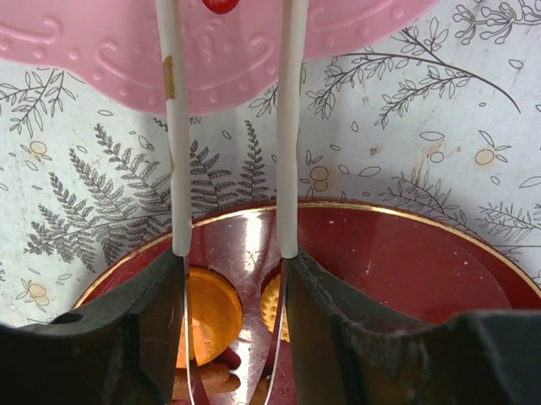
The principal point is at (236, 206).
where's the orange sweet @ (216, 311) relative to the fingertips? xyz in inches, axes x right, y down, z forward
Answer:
(-0.4, 1.5, 1.8)
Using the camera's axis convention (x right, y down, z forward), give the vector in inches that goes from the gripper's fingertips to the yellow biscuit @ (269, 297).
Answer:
(0.7, 1.2, 1.9)
